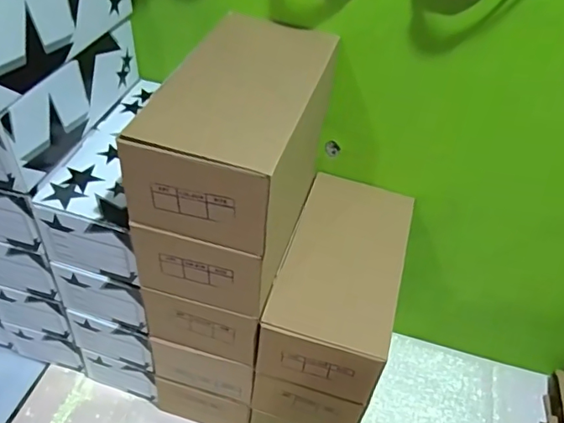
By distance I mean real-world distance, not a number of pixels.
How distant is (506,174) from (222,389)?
456 mm

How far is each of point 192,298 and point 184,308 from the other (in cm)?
2.7

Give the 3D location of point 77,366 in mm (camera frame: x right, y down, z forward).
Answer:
(-318, 241, 780)

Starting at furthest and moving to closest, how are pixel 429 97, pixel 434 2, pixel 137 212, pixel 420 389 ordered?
pixel 420 389
pixel 429 97
pixel 434 2
pixel 137 212

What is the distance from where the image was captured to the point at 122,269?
0.575 metres

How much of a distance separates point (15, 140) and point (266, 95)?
0.821 feet

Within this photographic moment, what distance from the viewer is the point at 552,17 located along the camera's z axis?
0.554m

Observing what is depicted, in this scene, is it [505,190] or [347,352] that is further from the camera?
[505,190]

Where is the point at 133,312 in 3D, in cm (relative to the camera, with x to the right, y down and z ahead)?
(-18.4, 12.5, 62.7)

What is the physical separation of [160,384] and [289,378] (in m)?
0.223

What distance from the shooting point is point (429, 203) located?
741 mm

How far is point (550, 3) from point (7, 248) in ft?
2.121

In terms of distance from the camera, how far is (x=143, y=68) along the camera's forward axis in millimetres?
718

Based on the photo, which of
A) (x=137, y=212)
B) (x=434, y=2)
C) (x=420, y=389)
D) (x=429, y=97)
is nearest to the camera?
(x=137, y=212)

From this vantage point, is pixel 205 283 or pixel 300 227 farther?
pixel 300 227

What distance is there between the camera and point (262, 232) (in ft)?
1.545

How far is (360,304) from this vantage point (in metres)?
0.589

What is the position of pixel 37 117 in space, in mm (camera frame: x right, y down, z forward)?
(-253, -96, 533)

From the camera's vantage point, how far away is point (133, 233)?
1.714ft

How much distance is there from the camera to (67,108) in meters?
0.582

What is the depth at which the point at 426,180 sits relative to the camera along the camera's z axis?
723 millimetres

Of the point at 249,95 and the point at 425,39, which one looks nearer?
the point at 249,95

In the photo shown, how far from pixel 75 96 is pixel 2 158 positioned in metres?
0.124
